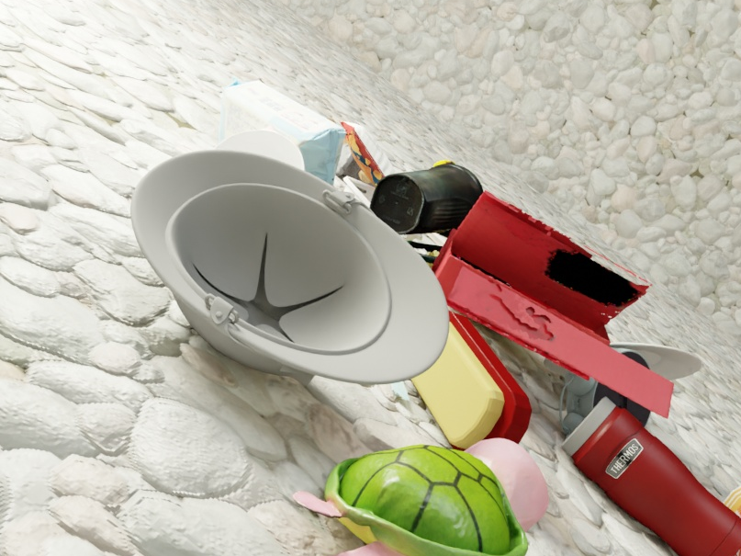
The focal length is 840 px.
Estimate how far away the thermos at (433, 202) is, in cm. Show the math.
Opposite edges: (371, 210), (481, 184)
Actual size across the view ≈ 14.2 cm
Size in pixels = √((481 - 371)² + (210 - 184)²) = 113 px
Distance = focal length × actual size / size in pixels = 840 × 14.2 / 113 = 105.6 cm
